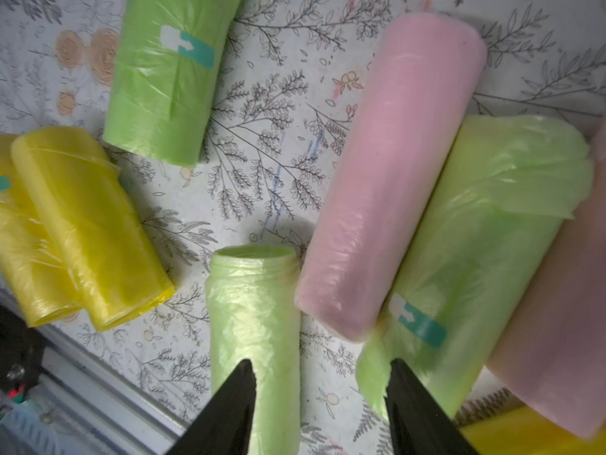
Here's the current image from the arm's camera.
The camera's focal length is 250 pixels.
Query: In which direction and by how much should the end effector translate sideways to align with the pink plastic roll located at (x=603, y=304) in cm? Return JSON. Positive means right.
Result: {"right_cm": 11.2}
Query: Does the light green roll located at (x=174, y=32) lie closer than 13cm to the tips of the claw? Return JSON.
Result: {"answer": false}
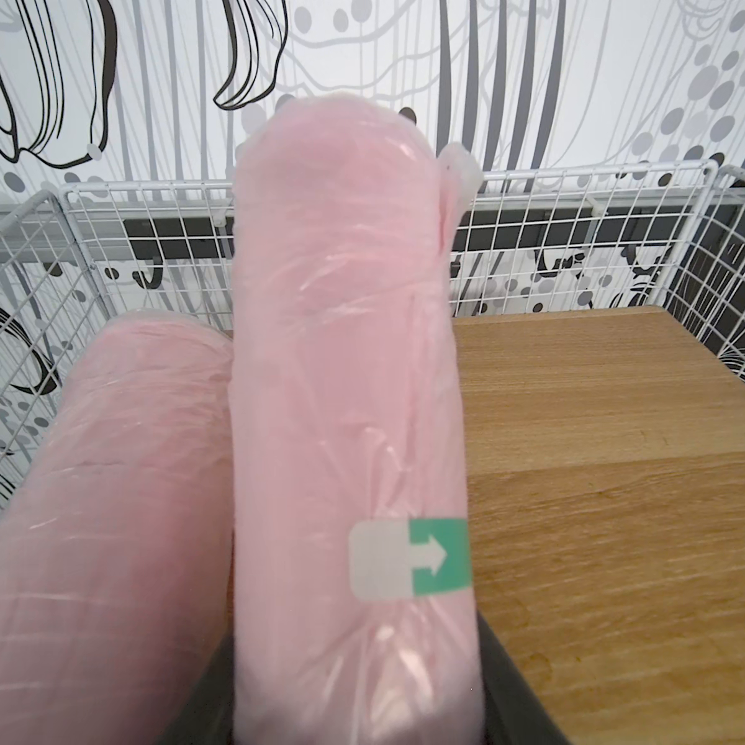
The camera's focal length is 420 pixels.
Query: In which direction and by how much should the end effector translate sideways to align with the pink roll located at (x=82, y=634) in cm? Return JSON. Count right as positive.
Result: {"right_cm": -5.2}
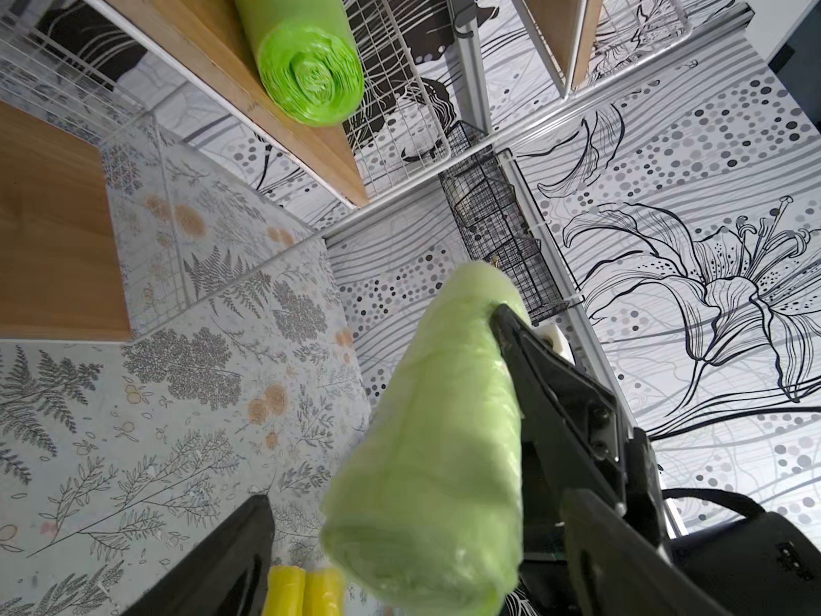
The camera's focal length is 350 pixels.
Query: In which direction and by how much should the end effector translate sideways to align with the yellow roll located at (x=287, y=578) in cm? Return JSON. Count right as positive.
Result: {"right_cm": -11.9}
